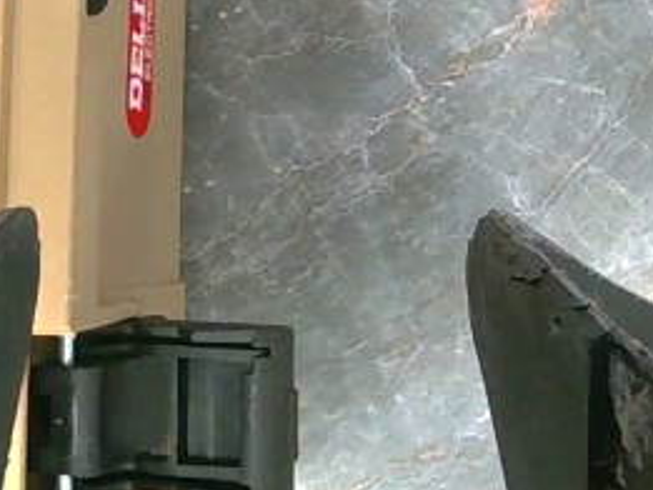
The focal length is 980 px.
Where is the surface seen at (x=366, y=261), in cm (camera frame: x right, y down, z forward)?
(1.6, 0.6, 40.7)

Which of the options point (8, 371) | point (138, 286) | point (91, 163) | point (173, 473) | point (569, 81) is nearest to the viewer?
point (8, 371)

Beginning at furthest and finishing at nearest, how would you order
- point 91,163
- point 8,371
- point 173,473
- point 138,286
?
point 138,286 > point 173,473 > point 91,163 > point 8,371

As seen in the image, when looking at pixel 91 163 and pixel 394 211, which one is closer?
pixel 91 163

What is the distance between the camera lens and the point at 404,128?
0.403 m

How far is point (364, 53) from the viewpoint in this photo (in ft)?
1.333

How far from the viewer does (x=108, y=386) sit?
274mm

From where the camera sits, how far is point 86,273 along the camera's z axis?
257 millimetres

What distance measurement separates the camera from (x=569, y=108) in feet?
1.276

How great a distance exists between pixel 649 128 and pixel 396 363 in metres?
0.135

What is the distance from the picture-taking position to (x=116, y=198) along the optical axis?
1.062 ft

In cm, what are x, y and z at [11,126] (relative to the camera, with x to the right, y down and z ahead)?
(-8.3, -3.1, 25.2)

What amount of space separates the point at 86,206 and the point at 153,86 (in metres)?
0.124

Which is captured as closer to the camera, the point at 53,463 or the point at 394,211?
the point at 53,463

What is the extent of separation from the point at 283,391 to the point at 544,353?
0.513ft

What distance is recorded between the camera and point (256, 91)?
0.416m

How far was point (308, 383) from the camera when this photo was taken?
1.355 feet

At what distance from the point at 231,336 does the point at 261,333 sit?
1.5 cm

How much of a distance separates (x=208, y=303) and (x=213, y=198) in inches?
1.76

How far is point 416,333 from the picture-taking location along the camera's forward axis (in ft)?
1.324

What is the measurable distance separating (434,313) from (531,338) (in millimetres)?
283

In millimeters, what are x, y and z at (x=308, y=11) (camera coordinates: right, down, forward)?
(-8, -100, 411)

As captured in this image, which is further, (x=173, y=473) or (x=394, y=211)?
(x=394, y=211)
